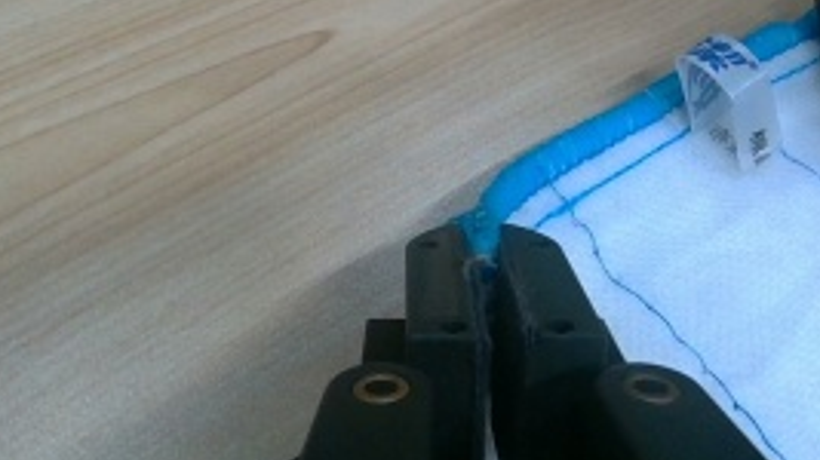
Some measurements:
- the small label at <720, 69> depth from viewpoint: 10.2 centimeters
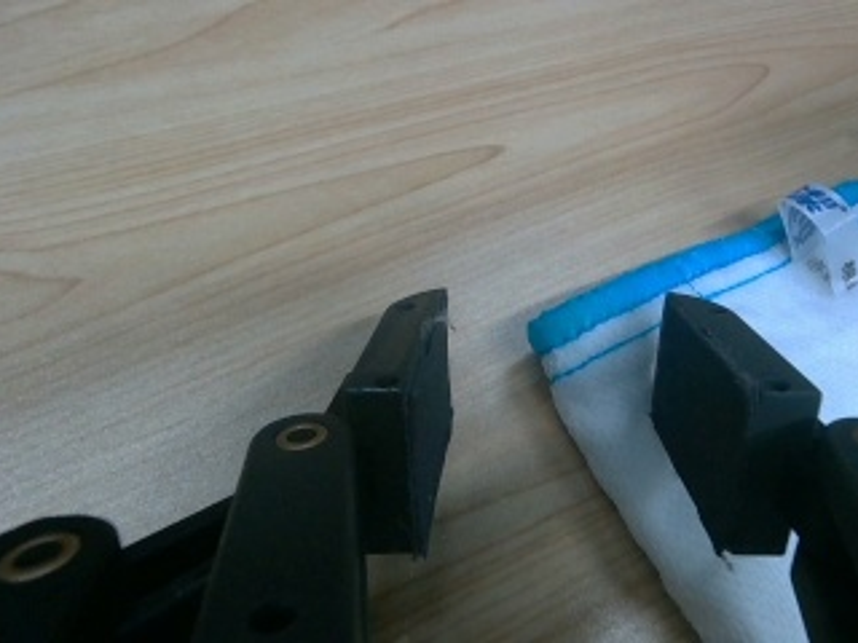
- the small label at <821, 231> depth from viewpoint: 11.1 centimeters
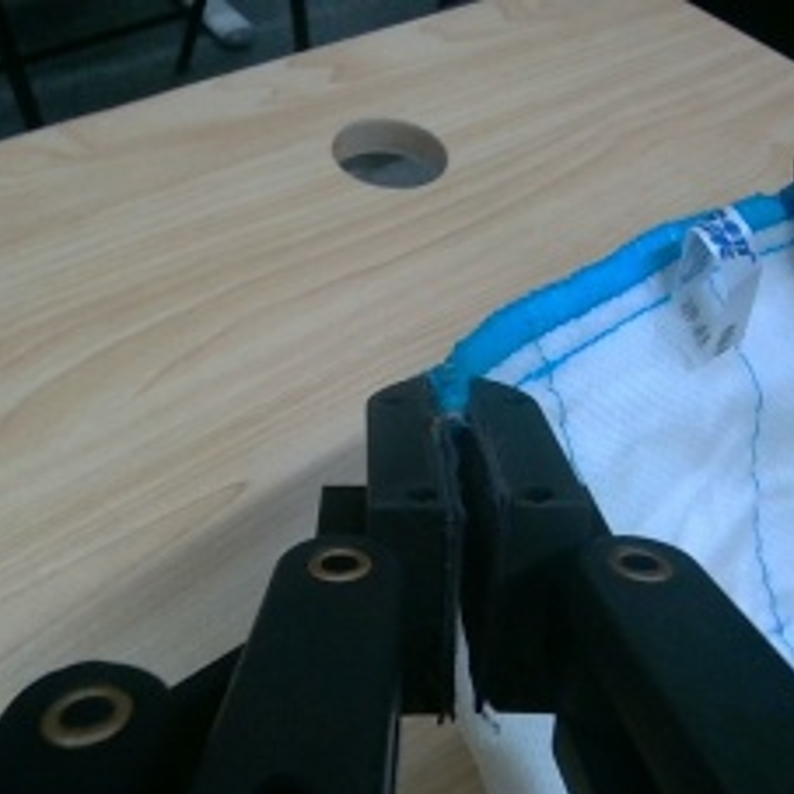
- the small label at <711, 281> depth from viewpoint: 11.2 centimeters
